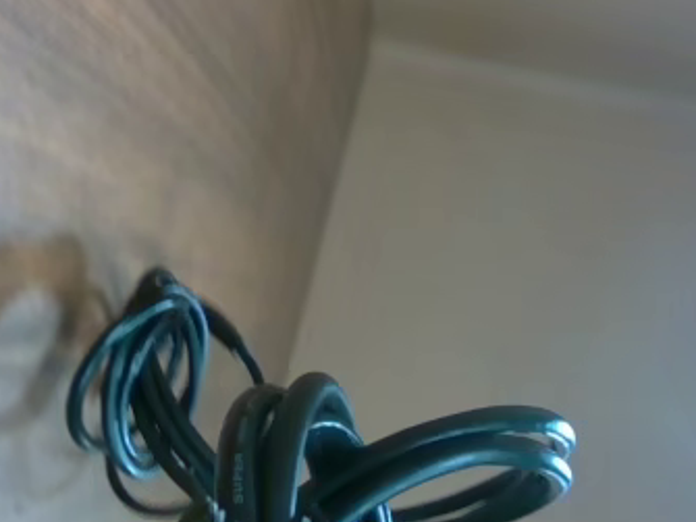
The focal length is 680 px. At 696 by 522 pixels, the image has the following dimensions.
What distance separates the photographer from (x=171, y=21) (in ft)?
0.954

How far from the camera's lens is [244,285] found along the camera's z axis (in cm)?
53.4

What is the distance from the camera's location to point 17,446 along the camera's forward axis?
0.240m

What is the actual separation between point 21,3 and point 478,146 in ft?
2.466

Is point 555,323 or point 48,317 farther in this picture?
point 555,323

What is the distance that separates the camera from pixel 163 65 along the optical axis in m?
0.291

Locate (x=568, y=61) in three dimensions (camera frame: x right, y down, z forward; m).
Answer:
(0.257, -0.236, 0.855)

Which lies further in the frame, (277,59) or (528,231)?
(528,231)

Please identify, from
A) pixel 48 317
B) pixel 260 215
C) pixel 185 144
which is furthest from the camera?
pixel 260 215

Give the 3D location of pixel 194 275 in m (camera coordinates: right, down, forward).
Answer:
(-0.094, 0.009, 0.401)

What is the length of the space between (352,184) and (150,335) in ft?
2.131

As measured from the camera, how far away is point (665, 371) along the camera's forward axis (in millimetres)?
859

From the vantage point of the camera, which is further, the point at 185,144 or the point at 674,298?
the point at 674,298

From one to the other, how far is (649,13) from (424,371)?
460 millimetres

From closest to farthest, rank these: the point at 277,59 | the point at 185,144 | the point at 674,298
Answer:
the point at 185,144, the point at 277,59, the point at 674,298

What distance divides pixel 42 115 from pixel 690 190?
2.739ft

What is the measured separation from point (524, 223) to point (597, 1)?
270 millimetres

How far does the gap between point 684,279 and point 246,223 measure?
0.605 meters

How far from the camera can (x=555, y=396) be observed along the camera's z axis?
0.864 meters

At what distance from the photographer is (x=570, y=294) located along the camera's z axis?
0.871 metres

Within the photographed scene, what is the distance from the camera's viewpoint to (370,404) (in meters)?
0.883

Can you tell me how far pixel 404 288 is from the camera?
0.887 metres

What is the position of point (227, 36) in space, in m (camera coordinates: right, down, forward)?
(-0.066, -0.120, 0.363)
